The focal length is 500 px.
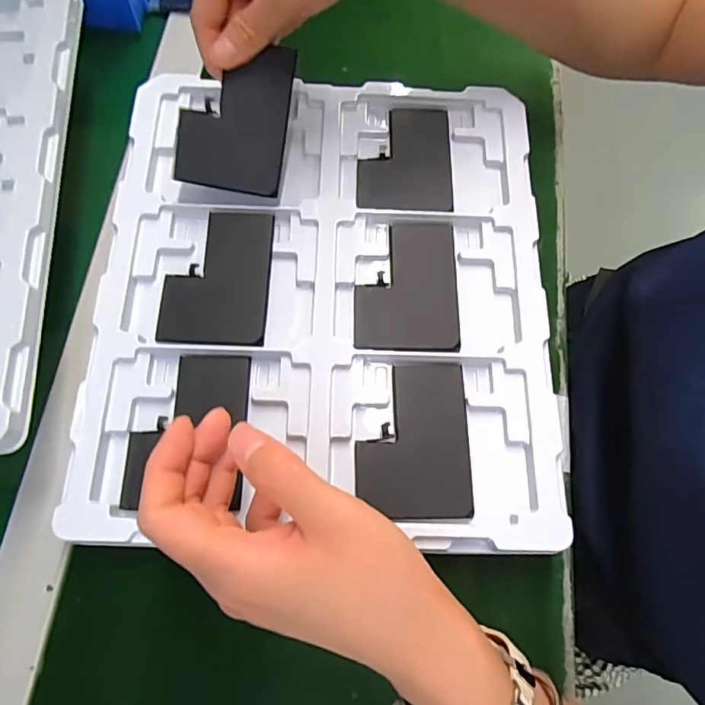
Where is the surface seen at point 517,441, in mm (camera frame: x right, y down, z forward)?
(98, 53, 296)

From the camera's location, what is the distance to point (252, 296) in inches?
12.60

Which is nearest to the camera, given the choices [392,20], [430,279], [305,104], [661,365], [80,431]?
[661,365]

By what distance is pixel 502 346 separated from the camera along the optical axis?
0.311 m

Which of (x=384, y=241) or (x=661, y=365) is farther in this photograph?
(x=384, y=241)

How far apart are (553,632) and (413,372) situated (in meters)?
0.171

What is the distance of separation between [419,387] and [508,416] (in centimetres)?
5.6

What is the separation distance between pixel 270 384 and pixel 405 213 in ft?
0.477

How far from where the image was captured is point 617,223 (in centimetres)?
54.6

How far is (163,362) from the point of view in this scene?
0.993ft

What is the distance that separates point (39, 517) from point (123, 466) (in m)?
0.063

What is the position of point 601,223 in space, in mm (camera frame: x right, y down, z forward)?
(272, -141, 546)

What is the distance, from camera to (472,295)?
33.0 cm

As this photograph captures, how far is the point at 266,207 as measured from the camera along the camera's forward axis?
331mm

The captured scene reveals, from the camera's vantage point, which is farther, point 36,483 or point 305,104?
point 305,104

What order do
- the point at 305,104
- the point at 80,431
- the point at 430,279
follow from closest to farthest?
the point at 80,431
the point at 430,279
the point at 305,104

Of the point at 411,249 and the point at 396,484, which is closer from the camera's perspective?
the point at 396,484

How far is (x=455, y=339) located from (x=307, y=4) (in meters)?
0.211

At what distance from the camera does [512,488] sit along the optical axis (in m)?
0.290

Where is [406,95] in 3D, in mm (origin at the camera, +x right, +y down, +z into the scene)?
(40, -189, 368)

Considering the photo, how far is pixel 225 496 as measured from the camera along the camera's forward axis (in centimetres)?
24.2

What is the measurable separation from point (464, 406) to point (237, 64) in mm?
249

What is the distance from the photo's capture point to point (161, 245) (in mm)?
326
